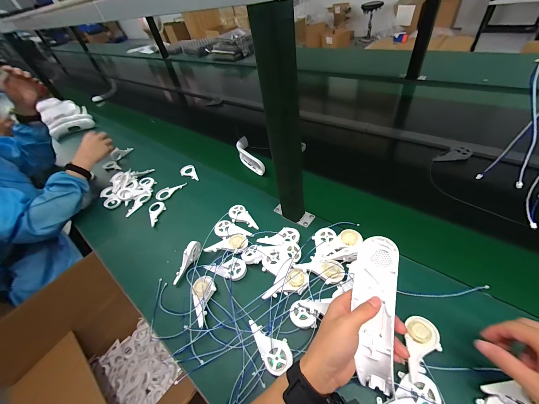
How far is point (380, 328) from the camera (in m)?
0.280
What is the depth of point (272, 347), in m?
0.361
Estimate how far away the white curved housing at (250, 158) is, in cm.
75.5
